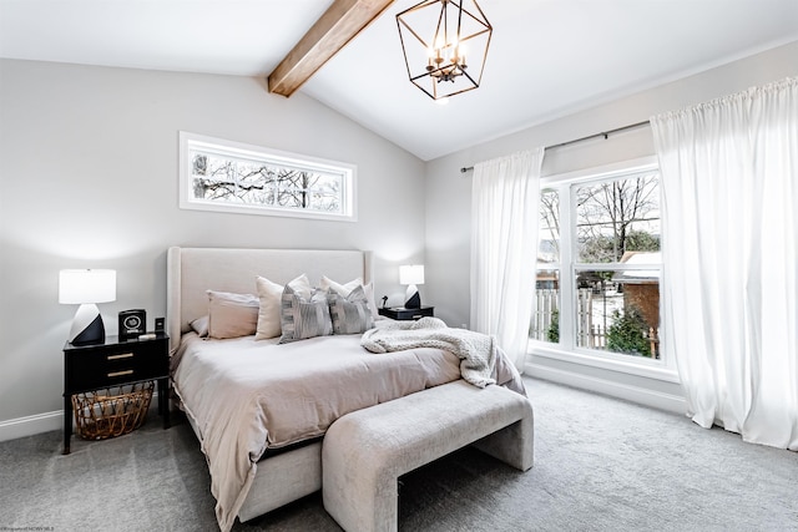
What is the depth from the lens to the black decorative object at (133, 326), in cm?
274.6
